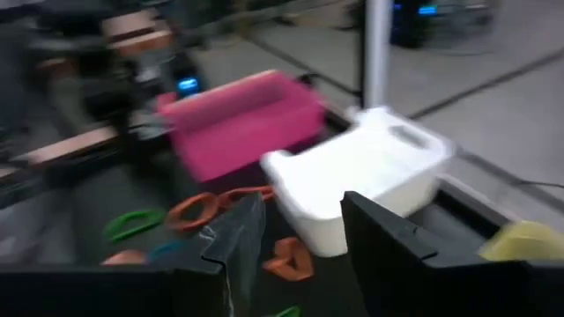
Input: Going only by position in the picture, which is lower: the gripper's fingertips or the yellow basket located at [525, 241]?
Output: the yellow basket located at [525, 241]
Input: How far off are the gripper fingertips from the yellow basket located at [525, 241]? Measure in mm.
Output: 270
